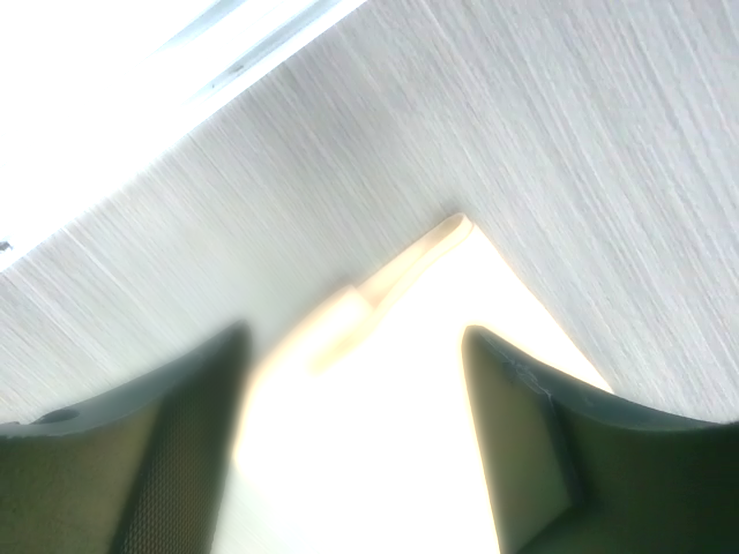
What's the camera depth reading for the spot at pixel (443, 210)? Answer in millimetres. 265
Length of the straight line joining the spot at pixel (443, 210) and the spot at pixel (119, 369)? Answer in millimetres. 207
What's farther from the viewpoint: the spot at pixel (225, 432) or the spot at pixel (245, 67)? spot at pixel (245, 67)
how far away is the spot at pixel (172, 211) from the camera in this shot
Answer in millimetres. 244
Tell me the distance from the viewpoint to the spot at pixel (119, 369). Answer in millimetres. 256
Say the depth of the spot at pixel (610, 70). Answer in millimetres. 263
